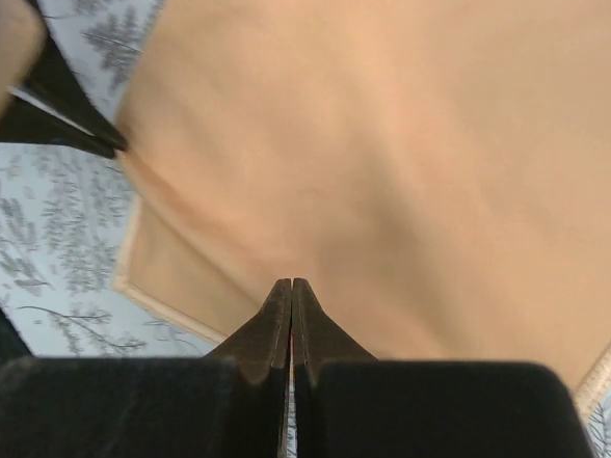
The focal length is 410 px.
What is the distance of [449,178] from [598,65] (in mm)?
72

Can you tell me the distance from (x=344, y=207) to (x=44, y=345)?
193 mm

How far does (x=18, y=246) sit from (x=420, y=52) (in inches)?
9.59

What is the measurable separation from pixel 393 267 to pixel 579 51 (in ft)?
0.382

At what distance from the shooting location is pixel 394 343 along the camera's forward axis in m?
0.187

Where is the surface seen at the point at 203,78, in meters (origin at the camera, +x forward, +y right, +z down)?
(0.205, -0.052, -0.076)

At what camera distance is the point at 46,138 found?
0.157 meters

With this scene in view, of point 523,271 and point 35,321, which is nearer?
point 523,271

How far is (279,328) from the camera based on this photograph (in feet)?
0.312

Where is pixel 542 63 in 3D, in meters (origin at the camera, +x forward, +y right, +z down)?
(0.172, 0.099, -0.069)

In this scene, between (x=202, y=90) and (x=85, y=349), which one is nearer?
(x=202, y=90)

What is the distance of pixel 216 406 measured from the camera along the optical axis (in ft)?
0.105

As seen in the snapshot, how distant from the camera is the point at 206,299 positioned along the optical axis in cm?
20.8

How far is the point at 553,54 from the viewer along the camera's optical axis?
17.1 centimetres

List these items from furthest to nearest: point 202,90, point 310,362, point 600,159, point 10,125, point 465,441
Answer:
point 202,90, point 600,159, point 10,125, point 310,362, point 465,441

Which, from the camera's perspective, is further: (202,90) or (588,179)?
(202,90)

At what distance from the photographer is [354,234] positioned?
0.619ft

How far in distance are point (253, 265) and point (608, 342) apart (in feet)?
0.507

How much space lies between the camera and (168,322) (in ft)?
0.699

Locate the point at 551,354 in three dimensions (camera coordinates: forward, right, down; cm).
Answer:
(17.0, 10.3, 5.3)

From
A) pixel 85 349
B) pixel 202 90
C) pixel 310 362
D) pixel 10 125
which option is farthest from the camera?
pixel 85 349

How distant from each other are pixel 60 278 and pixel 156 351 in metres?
0.072

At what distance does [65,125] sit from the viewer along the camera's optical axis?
0.164 meters
